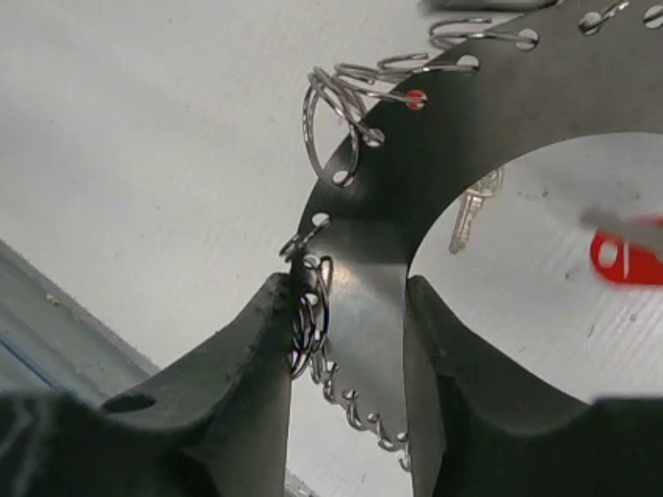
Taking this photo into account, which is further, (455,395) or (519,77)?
(519,77)

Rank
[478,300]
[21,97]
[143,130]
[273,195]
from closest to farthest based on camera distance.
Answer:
[478,300], [273,195], [143,130], [21,97]

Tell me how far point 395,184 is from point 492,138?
0.069 ft

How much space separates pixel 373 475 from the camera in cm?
34.7

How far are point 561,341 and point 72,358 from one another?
11.96 inches

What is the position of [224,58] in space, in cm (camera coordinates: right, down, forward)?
(-6.2, -11.0, 35.0)

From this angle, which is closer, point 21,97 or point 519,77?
point 519,77

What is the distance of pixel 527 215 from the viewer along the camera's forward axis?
0.31m

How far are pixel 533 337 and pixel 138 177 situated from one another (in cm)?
24.7

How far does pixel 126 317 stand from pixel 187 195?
0.09m

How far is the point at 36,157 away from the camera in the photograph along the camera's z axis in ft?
1.31

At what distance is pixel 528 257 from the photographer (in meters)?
0.31

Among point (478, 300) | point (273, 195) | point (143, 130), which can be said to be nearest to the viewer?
point (478, 300)

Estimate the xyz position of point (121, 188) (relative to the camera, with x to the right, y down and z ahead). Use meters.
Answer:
(-0.129, -0.037, 0.380)

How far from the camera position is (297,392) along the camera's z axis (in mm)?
357

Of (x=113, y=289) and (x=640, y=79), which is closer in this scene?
(x=640, y=79)

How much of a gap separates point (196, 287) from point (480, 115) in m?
0.28

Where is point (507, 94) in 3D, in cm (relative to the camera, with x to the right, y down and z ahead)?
(3.3, -2.9, 11.1)

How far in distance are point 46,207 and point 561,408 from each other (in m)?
0.39

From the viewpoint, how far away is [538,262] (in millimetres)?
307

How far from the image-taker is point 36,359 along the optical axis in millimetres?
417

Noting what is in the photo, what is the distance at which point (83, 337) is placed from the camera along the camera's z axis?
0.40 meters

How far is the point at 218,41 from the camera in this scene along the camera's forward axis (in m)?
0.35
